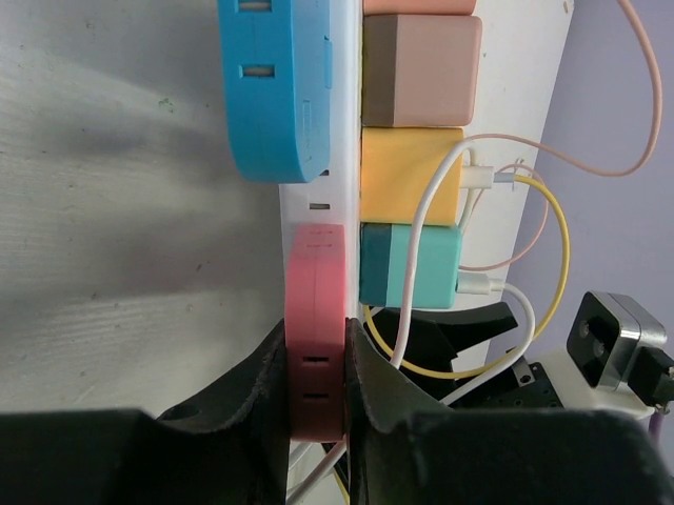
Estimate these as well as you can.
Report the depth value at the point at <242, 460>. 67 millimeters
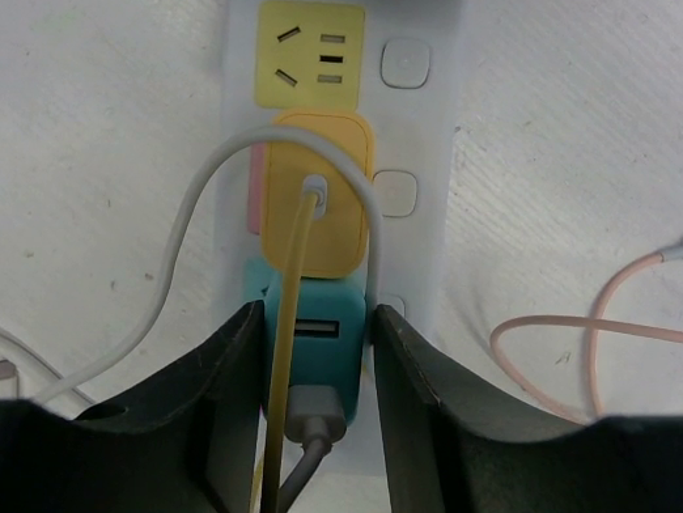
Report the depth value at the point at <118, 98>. 195 millimeters
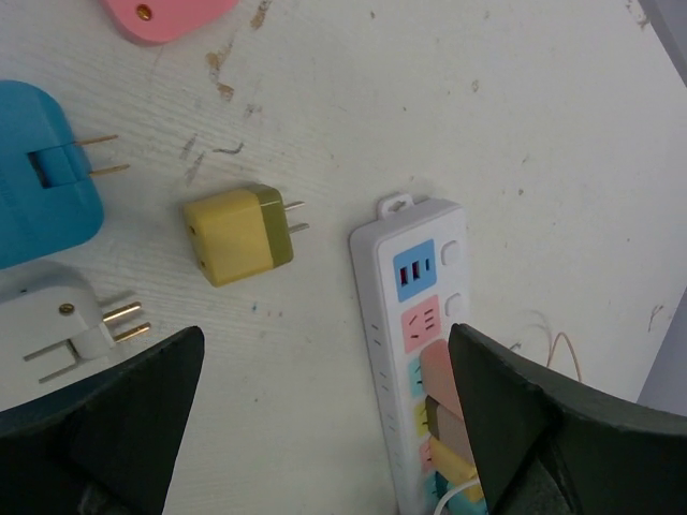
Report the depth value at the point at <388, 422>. 326 millimeters
